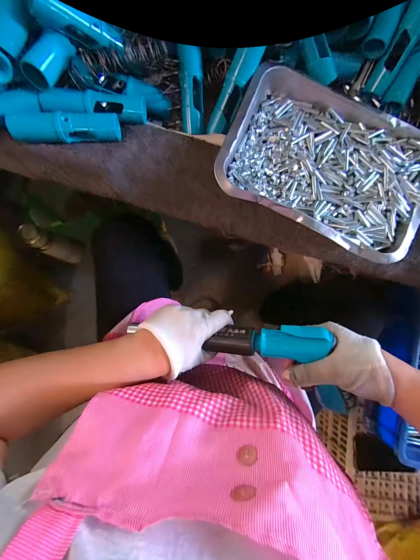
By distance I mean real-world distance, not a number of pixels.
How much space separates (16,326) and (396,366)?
0.827 m

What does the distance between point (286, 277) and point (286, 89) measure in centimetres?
67.5

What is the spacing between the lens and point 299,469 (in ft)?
0.551

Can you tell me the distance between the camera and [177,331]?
25.6cm

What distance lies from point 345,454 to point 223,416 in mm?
621

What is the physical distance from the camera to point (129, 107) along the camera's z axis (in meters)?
0.288

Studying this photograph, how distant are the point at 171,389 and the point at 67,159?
1.010ft

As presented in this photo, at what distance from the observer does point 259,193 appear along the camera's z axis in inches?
11.20

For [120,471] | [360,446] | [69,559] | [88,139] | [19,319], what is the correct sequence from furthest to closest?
[19,319] > [360,446] > [88,139] > [120,471] > [69,559]

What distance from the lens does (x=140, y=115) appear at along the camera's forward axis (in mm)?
291

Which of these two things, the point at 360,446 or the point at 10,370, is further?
the point at 360,446

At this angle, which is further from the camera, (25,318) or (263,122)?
(25,318)

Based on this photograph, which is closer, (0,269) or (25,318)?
(0,269)

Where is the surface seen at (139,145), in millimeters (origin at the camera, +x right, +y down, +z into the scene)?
(-89, -171, 294)

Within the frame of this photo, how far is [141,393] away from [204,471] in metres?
0.090

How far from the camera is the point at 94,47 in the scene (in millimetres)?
267

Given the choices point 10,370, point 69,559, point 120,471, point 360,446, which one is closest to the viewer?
point 69,559

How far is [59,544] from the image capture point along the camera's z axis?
0.422ft

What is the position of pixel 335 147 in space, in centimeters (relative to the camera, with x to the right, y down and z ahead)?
(15.9, -16.8, 29.3)

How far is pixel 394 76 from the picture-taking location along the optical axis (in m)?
0.303

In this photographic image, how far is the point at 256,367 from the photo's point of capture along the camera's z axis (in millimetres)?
416

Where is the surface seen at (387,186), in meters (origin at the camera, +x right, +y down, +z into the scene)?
(0.218, -0.115, 0.285)

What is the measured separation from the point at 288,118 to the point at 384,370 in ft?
1.015
